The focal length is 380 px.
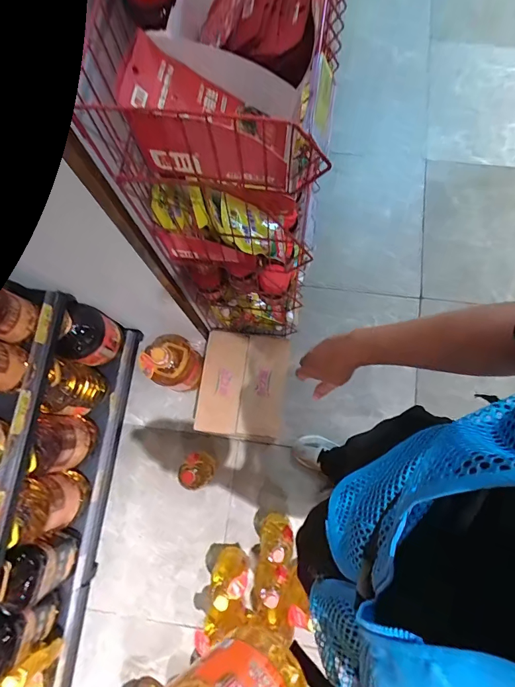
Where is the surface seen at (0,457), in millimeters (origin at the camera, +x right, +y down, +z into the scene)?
(-563, 251, 835)

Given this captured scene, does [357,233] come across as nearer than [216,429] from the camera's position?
No

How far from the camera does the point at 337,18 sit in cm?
47.0

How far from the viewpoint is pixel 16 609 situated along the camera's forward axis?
94.2 centimetres

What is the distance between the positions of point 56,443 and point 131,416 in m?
0.37

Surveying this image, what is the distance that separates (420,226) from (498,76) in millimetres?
916

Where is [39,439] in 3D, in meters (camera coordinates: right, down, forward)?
(-0.570, 0.252, 0.995)

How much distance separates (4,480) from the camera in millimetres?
849

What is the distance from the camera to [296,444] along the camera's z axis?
4.421ft

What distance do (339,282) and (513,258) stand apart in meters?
0.70

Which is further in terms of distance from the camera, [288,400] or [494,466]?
[288,400]

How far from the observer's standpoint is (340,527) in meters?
0.48

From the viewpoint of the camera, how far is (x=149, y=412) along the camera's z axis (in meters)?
1.42

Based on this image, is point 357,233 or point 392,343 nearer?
point 392,343

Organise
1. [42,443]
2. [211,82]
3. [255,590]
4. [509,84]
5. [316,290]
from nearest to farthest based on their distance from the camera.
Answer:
[211,82] → [42,443] → [255,590] → [316,290] → [509,84]

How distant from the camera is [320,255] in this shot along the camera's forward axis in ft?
4.86

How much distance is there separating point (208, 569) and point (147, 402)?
2.029 feet

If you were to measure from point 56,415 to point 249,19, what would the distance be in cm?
102.2

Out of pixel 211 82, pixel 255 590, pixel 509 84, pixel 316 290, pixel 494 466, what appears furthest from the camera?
pixel 509 84

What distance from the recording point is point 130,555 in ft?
4.31

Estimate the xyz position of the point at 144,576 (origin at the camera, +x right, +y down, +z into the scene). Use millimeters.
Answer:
(-386, 799, 1303)

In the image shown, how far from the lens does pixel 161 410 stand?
139.6cm

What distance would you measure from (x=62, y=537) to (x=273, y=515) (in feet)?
2.17
